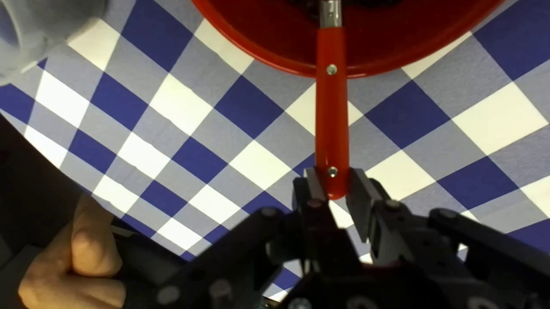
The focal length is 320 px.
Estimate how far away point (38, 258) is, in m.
0.912
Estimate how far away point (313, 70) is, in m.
0.167
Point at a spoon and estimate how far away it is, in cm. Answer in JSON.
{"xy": [332, 102], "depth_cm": 15.7}
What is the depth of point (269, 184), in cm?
29.9
